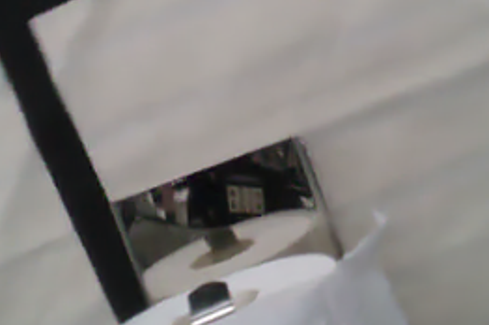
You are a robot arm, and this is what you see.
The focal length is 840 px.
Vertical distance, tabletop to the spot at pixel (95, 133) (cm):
0
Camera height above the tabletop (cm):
40
